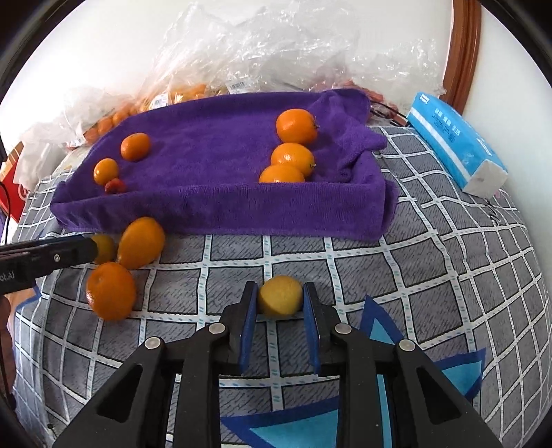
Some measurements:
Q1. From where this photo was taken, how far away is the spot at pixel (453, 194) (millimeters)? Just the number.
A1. 162

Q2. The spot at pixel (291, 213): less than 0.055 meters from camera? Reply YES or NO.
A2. NO

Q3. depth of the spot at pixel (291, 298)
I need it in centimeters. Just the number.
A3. 10.5

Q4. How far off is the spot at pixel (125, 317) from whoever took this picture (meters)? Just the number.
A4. 0.105

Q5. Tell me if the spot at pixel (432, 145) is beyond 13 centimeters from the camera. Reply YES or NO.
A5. YES

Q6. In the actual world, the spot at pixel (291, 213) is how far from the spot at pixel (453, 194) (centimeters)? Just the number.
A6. 17.6

